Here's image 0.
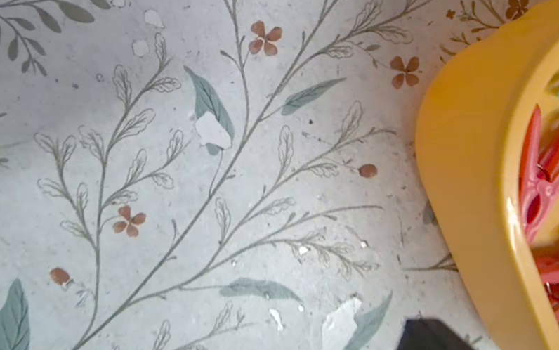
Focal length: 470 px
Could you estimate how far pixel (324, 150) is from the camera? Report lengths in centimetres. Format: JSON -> {"answer_cm": 20.1}
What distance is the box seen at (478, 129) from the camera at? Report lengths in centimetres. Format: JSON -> {"answer_cm": 15.9}
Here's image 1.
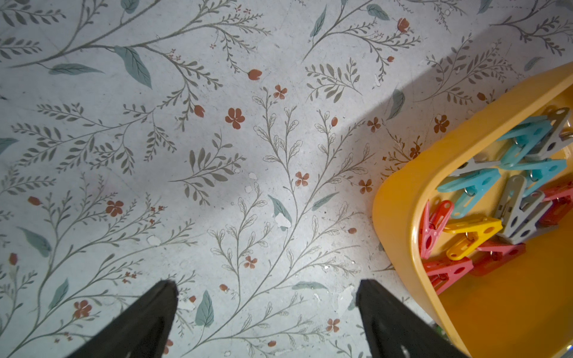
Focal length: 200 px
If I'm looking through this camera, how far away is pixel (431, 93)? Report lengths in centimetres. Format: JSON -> {"answer_cm": 18.8}
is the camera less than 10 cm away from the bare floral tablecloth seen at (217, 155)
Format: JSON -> {"answer": false}
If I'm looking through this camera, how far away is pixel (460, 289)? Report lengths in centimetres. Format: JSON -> {"answer_cm": 19.9}
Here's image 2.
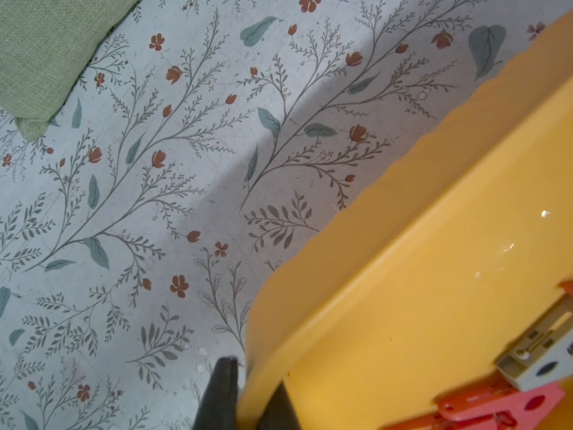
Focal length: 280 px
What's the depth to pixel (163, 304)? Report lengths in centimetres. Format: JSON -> {"answer_cm": 21.7}
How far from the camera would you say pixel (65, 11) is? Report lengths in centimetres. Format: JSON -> {"answer_cm": 21.0}
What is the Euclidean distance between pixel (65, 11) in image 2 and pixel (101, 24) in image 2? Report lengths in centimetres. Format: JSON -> {"answer_cm": 3.1}
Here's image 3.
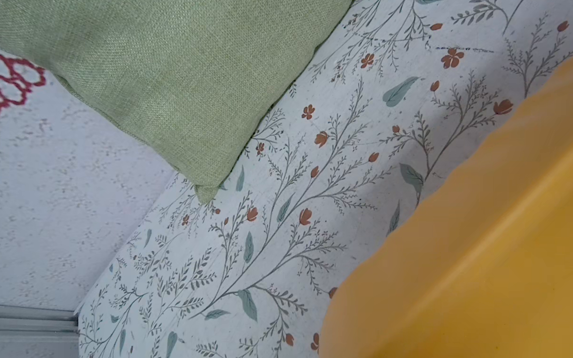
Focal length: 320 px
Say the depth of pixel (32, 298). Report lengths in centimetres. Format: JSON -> {"answer_cm": 56.1}
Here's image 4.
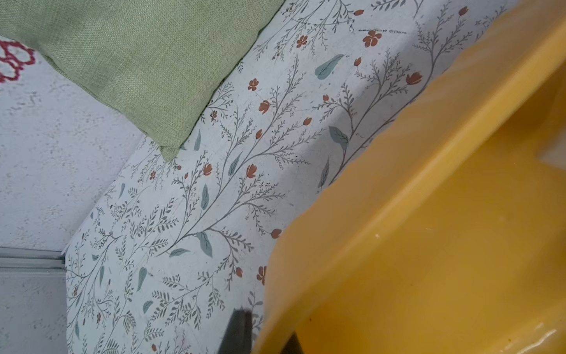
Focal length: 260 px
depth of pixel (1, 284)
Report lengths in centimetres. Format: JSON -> {"answer_cm": 47.0}
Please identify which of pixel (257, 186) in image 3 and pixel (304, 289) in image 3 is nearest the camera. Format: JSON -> {"answer": "pixel (304, 289) in image 3"}
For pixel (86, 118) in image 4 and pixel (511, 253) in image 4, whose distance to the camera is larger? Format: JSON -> {"answer": "pixel (86, 118) in image 4"}
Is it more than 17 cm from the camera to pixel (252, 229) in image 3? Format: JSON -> {"answer": true}
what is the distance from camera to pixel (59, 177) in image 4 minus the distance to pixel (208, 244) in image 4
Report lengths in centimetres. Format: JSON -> {"answer_cm": 14.0}
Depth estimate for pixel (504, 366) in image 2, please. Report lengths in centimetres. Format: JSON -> {"answer_cm": 14.9}
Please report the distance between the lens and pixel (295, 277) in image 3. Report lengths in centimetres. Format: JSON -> {"answer_cm": 28.3}
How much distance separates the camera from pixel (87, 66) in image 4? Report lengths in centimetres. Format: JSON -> {"answer_cm": 27.7}
